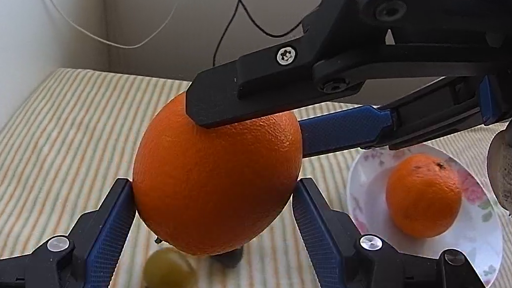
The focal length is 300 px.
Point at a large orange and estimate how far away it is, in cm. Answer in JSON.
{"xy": [208, 191], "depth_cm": 9.3}
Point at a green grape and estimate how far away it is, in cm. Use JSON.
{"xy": [169, 274], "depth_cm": 16.0}
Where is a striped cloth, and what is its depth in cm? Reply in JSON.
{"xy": [51, 167], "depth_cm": 23.8}
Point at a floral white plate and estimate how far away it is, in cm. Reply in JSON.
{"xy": [368, 169], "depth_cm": 23.8}
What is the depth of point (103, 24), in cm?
51.0
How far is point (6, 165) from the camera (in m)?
0.229
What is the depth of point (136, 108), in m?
0.314
